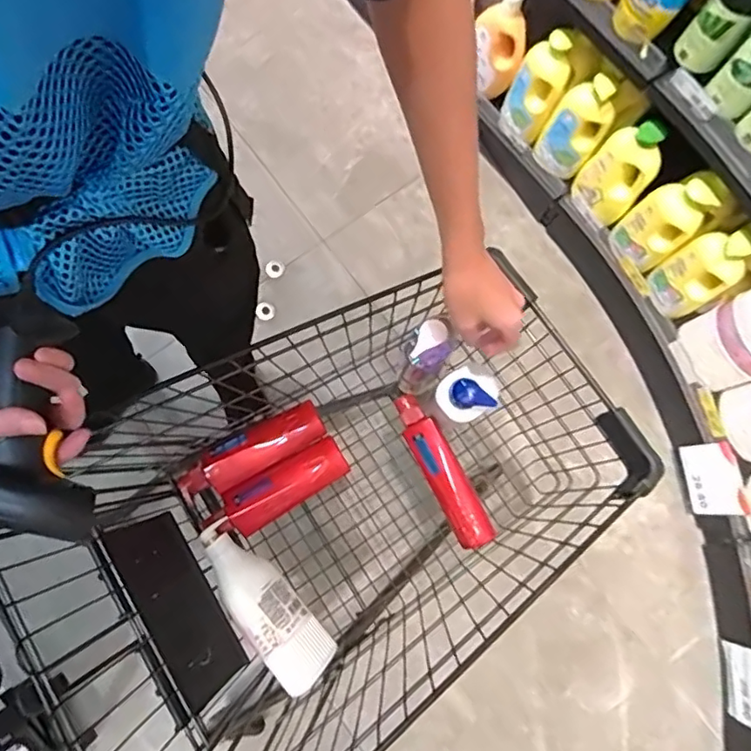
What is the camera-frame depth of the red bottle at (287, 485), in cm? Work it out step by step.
Edges: (211, 524), (339, 447)
Actual size parallel to the image plane ≈ 22.6 cm
Apparent size = √((339 − 211)² + (524 − 447)²) = 149 px
Focal length ≈ 570 px
Distance = focal length × actual size ÷ apparent size = 570 × 22.6 ÷ 149 = 86.5 cm
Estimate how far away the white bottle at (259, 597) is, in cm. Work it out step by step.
Edges: (202, 530), (319, 679)
Actual size parallel to the image plane ≈ 26.2 cm
Apparent size = √((319 − 202)² + (679 − 530)²) = 189 px
Distance = focal length × actual size ÷ apparent size = 570 × 26.2 ÷ 189 = 79.0 cm
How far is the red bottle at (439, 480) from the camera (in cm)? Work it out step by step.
Edges: (402, 394), (483, 546)
Actual size parallel to the image plane ≈ 25.4 cm
Apparent size = √((483 − 402)² + (546 − 394)²) = 172 px
Distance = focal length × actual size ÷ apparent size = 570 × 25.4 ÷ 172 = 84.2 cm
